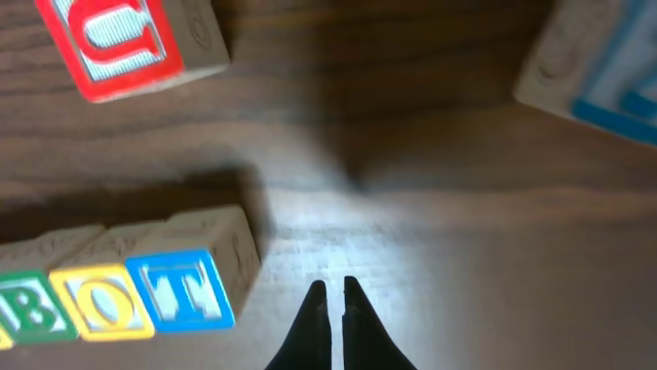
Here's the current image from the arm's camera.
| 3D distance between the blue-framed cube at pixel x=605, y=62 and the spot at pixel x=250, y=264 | 11.5 centimeters |
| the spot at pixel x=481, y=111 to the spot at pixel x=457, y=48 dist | 2.1 centimeters |
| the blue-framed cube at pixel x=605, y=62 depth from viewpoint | 6.9 centimeters |
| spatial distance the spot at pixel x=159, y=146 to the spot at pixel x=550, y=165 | 13.4 centimeters |
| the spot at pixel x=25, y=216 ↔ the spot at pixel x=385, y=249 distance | 14.9 centimeters |
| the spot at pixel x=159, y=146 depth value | 12.0 centimeters |
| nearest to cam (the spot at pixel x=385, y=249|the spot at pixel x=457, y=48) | the spot at pixel x=457, y=48 |
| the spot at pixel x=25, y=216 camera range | 13.8 centimeters |
